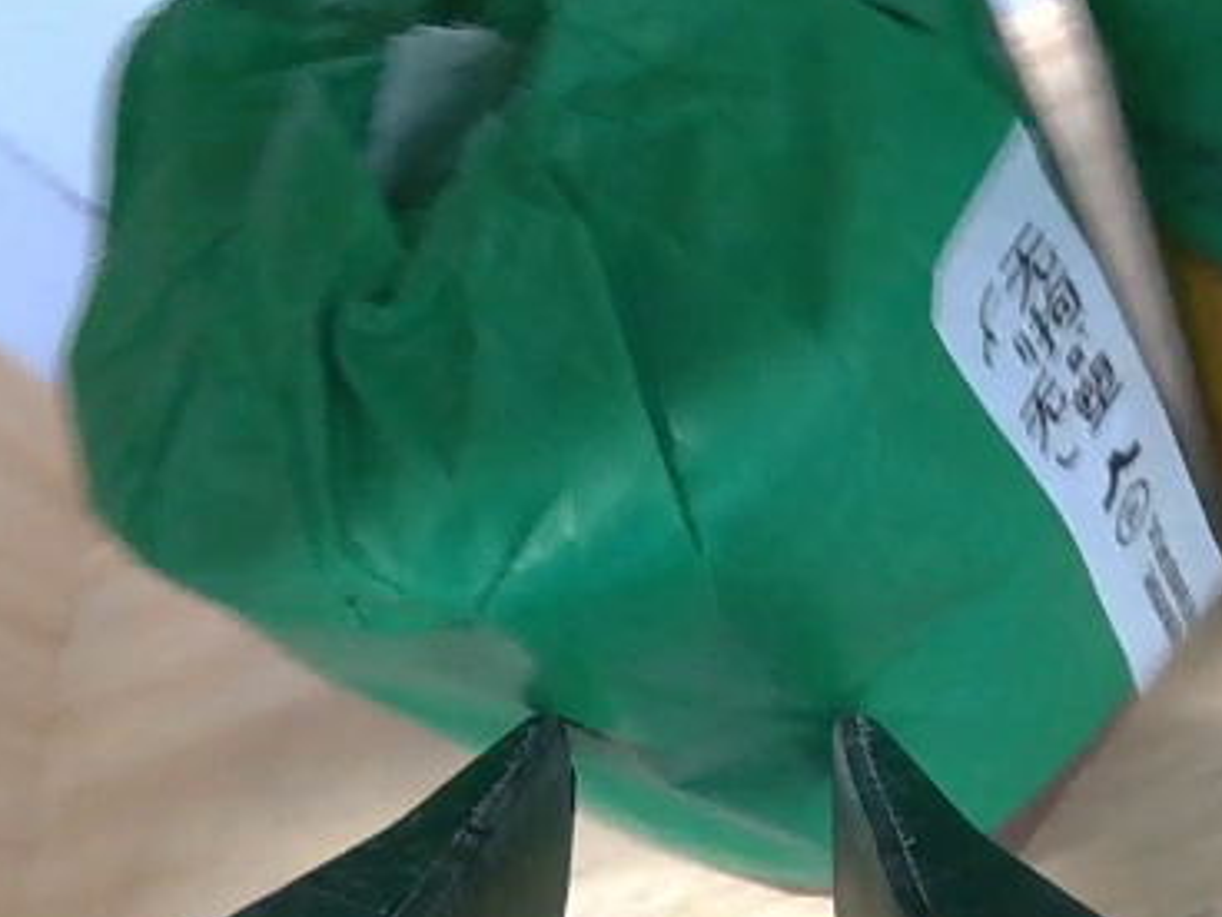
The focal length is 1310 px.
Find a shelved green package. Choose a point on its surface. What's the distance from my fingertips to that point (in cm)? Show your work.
Where the fingertips would meet: at (695, 750), depth ≈ 14.9 cm
Shelved green package: at (602, 330), depth ≈ 12.3 cm
Ahead = object depth − fingertip depth = 12.3 − 14.9 = -2.6 cm
Right of the fingertips ≈ -0.8 cm
Down from the fingertips ≈ -4.3 cm
Distance = √(ahead² + right² + down²) = √((-2.6)² + (-0.8)² + (-4.3)²) = 5.1 cm
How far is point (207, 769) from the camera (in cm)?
27.3
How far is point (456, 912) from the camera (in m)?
0.095
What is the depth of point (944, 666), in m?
0.154
